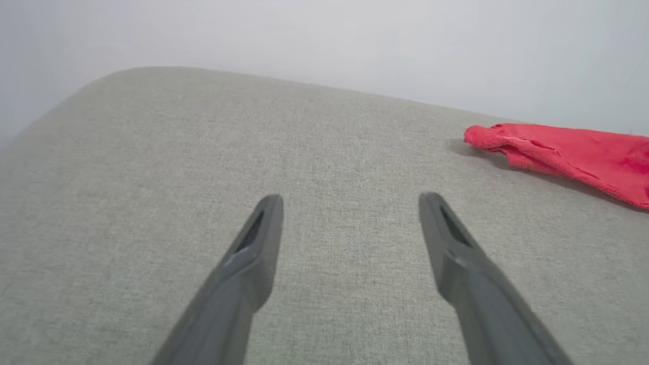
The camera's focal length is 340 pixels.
Estimate how far from the lens the garment at pixel column 625, row 165 is.
A: 19.5 inches
B: 45.1 inches
C: 29.7 inches
D: 12.8 inches
Answer:
D
Which is nearer in depth, the spot at column 488, row 174 or the spot at column 605, row 23?
A: the spot at column 488, row 174
B: the spot at column 605, row 23
Answer:
A
Depth estimate for the spot at column 310, row 247, please.
A: 6.5 inches
B: 4.6 inches
C: 3.2 inches
D: 9.4 inches
Answer:
D
distance from camera to the spot at column 10, row 355?
A: 4.3 inches
B: 11.3 inches
C: 7.0 inches
D: 18.5 inches
Answer:
C
How much farther than the spot at column 248, row 291 is the spot at column 138, row 291 from the camera?
A: 2.6 inches
B: 1.4 inches
C: 0.7 inches
D: 5.0 inches
Answer:
D
Could you estimate how far the spot at column 52, row 195 is from the camera?
A: 10.2 inches
B: 7.1 inches
Answer:
A
